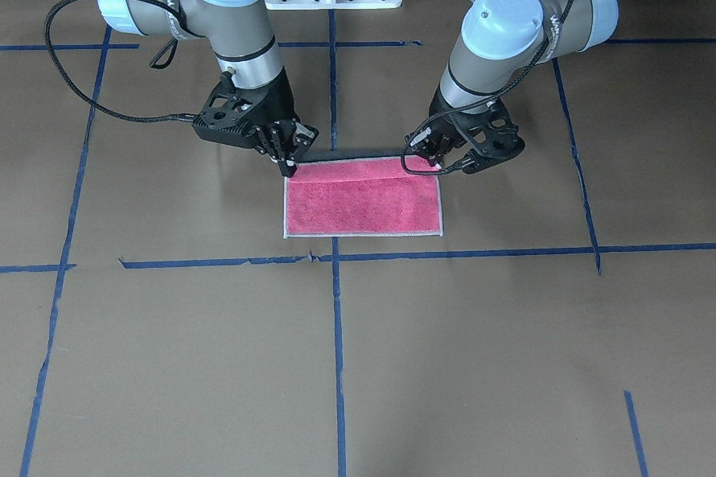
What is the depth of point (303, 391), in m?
0.756
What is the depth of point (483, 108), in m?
0.681
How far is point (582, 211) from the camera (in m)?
0.884
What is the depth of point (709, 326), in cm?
81.5
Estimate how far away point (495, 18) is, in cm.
56.8
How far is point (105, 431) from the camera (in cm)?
72.5
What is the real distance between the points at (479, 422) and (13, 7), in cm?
104.6
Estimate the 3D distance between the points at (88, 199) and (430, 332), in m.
0.557
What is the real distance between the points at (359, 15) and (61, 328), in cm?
70.3
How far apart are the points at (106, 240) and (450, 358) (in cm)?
53.4
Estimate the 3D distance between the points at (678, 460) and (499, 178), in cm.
46.0
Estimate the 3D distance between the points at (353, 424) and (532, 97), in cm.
60.7
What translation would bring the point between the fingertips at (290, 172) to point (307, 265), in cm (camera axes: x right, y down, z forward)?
2.7, 13.8, -1.2
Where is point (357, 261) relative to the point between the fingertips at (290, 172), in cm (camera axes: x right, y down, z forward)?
10.1, 13.3, -0.2
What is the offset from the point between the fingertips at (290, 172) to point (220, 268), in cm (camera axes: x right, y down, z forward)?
-10.0, 14.1, -2.1
